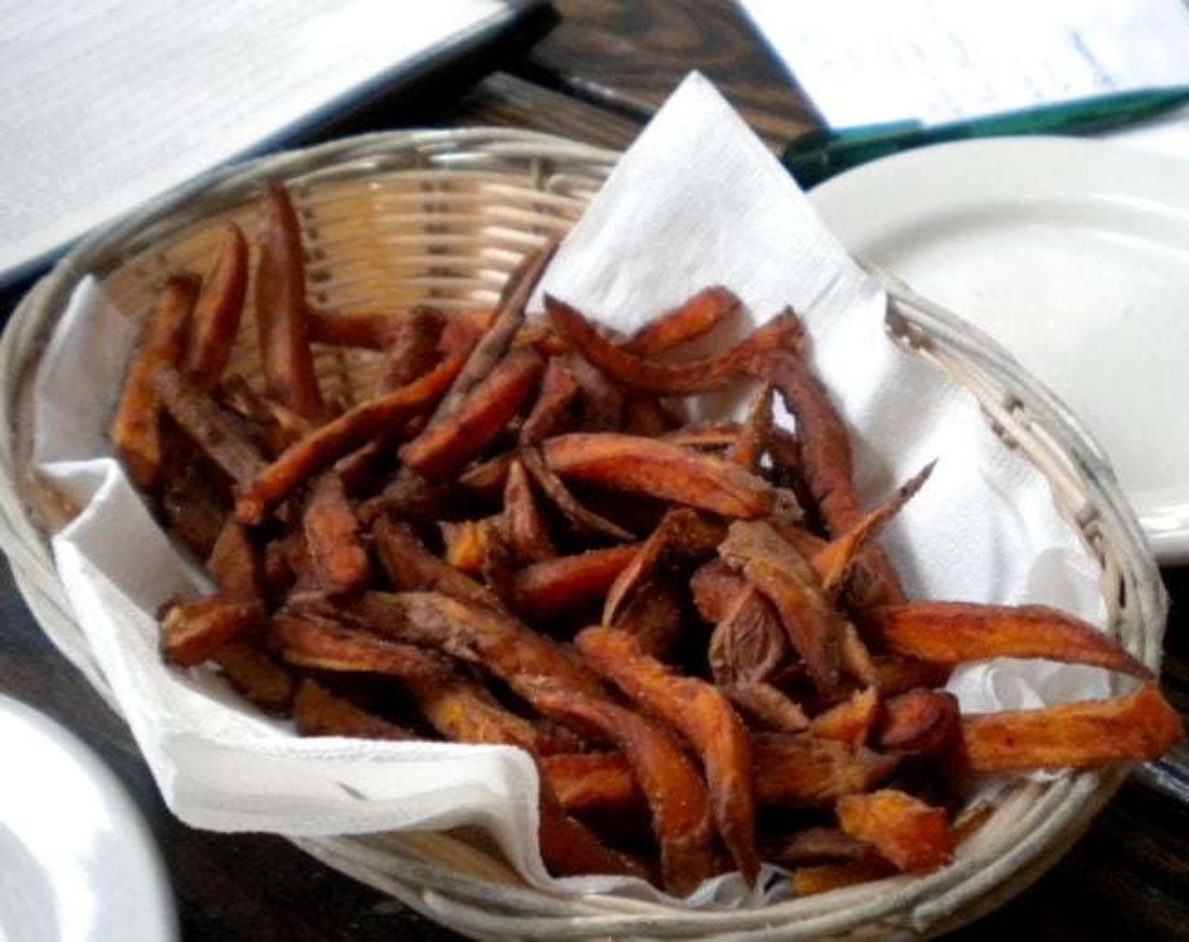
the sweet potato fry at (x=996, y=635) width:
0.010 m
the pile of fries at (x=586, y=571) - width:
0.121 m
the sweet potato fry at (x=996, y=635) depth value:
0.408 m
